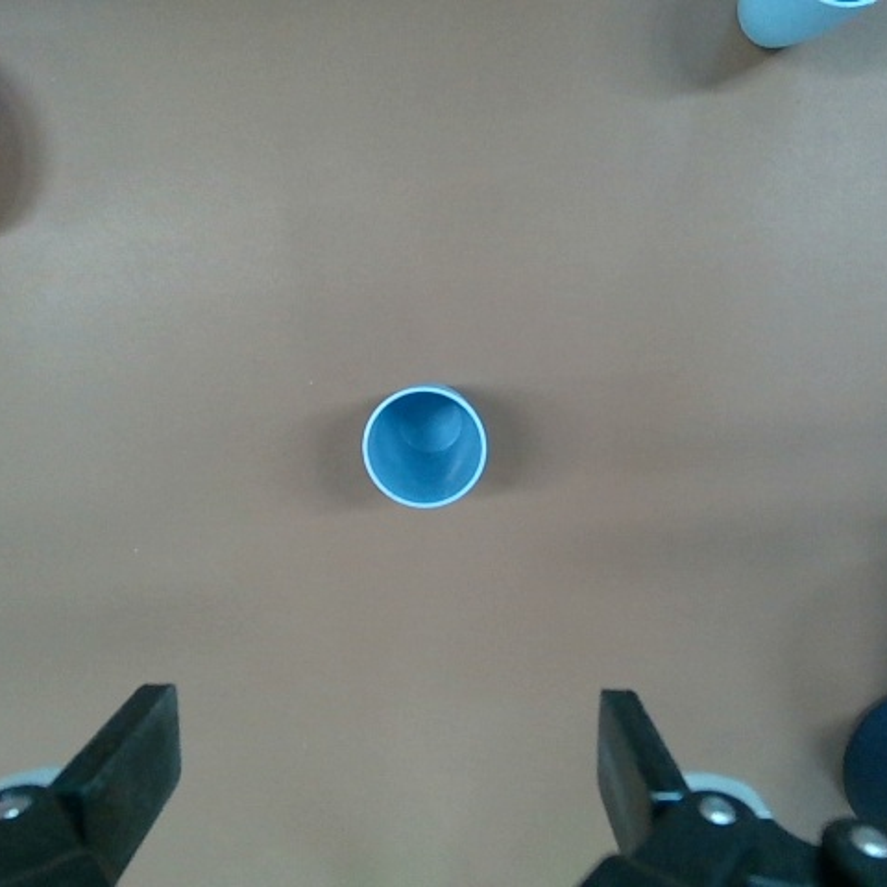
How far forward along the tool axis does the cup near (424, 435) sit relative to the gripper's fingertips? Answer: Estimated 39.7 cm.
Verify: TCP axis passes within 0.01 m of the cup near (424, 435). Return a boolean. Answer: false
